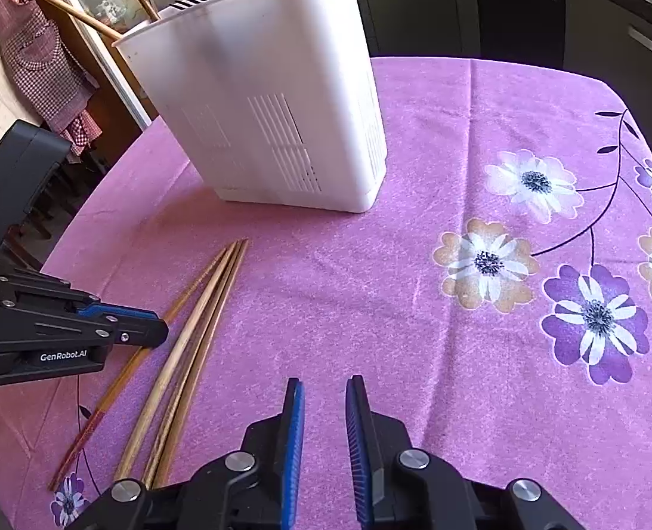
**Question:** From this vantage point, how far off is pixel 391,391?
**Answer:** 0.171 m

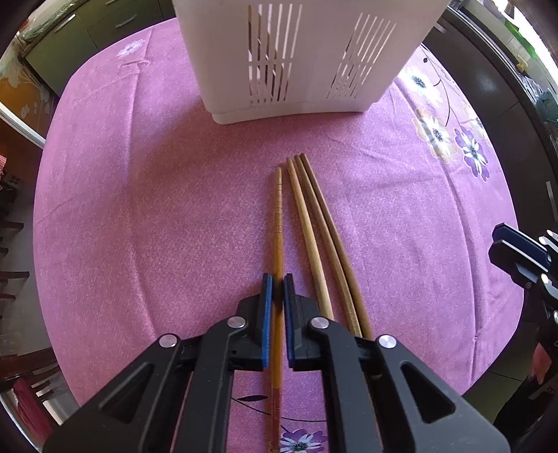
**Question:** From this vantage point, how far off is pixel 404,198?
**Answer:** 0.149 m

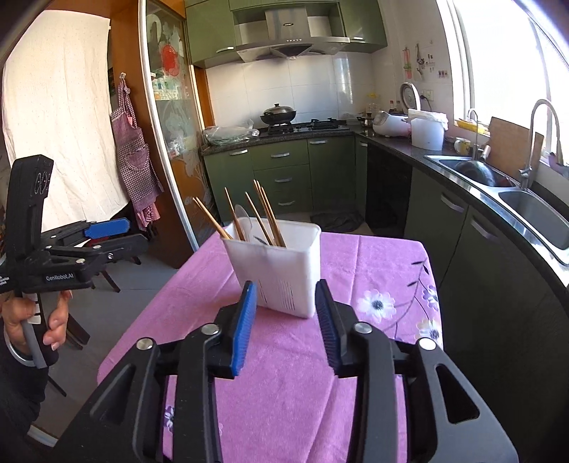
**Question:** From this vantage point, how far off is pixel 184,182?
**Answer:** 1.410 m

